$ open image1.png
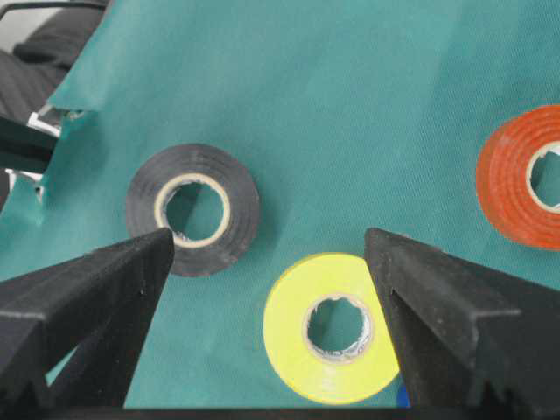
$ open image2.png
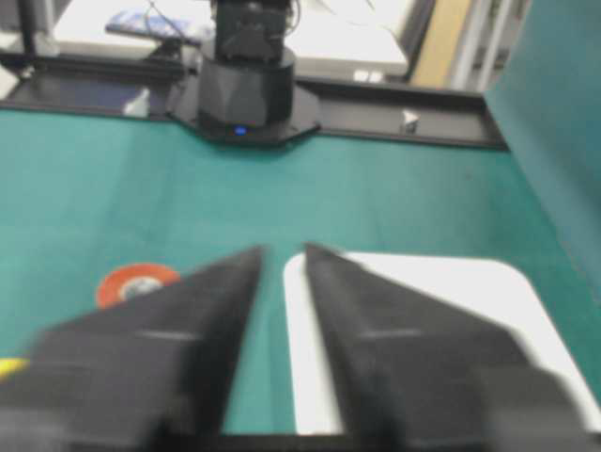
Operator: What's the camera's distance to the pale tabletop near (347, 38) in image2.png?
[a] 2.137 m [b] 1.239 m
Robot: b
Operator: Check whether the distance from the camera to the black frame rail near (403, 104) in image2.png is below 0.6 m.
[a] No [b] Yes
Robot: a
